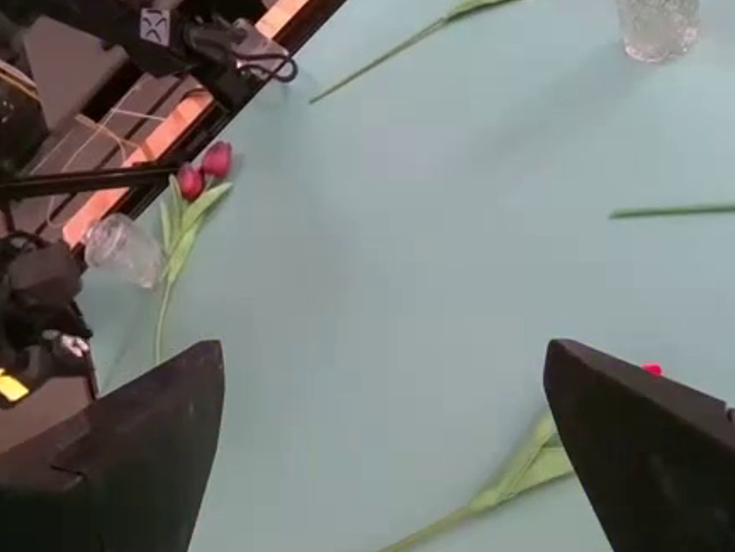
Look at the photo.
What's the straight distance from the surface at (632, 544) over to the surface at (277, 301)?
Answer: 0.481m
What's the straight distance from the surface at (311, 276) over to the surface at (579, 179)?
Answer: 0.255m
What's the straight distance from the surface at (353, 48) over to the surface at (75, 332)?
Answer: 0.461m
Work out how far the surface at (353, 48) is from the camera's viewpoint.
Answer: 0.672m
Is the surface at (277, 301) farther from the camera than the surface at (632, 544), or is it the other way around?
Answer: The surface at (277, 301)
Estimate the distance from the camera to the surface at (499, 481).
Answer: 0.358m
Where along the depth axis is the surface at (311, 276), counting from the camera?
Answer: 0.539m
